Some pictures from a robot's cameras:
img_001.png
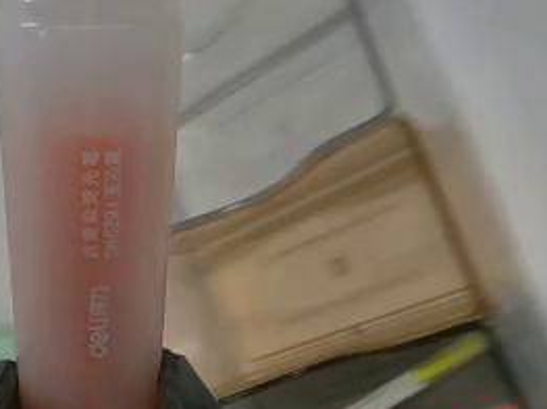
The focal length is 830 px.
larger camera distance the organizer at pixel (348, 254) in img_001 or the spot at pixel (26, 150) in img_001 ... The organizer at pixel (348, 254) in img_001
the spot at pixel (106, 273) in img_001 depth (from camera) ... 11.6 cm
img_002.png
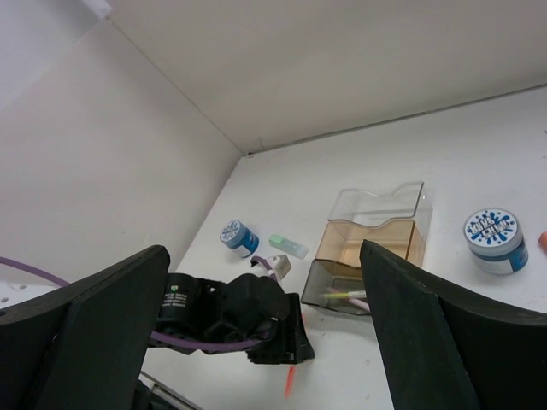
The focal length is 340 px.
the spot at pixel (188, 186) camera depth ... 105.2 cm
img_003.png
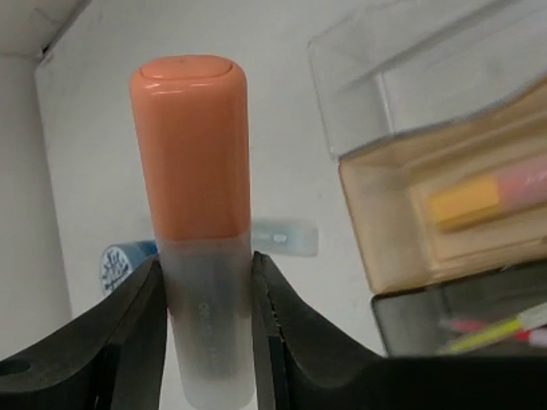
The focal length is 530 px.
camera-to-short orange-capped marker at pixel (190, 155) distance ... 11.4 cm
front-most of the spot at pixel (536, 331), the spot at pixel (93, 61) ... The spot at pixel (536, 331)
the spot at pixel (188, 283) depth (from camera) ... 13.5 cm
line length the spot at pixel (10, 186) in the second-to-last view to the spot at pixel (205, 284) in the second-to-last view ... 60.4 cm
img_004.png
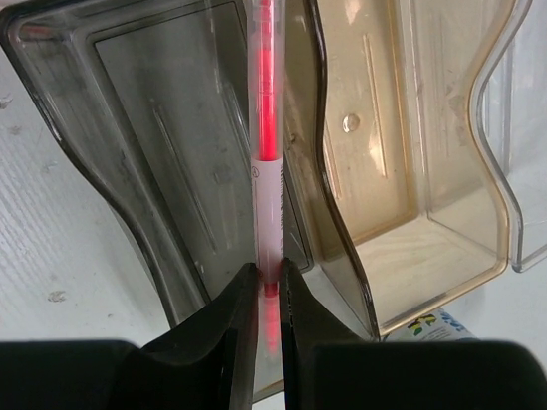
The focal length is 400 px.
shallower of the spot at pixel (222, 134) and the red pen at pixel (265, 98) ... The red pen at pixel (265, 98)
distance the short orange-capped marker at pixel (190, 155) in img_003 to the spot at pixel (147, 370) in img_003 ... 4.5 cm
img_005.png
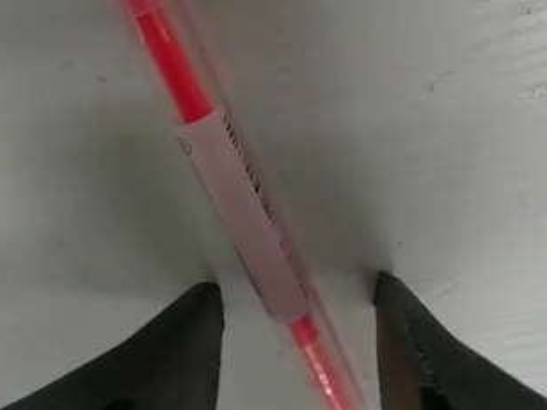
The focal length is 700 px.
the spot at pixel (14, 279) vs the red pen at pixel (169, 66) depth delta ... 3.2 cm
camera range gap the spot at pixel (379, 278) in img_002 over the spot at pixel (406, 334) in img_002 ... 2.5 cm
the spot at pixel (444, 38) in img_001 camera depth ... 37.3 cm
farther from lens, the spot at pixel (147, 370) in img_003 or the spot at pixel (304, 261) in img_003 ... The spot at pixel (304, 261) in img_003
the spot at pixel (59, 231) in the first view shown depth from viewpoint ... 11.2 cm
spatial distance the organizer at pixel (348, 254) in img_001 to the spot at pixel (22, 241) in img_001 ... 29.5 cm
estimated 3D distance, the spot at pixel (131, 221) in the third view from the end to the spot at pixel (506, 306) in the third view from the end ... 40.8 cm
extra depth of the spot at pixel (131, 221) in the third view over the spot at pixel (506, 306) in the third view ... 28.3 cm
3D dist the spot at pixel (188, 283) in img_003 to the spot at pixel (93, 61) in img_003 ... 57.9 cm
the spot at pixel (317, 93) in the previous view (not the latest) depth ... 12.7 cm
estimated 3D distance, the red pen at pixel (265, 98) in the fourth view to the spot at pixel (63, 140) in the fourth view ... 5.6 cm
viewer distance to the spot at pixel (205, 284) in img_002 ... 42.0 cm
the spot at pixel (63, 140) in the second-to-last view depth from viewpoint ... 10.8 cm
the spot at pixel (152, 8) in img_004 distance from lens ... 15.6 cm
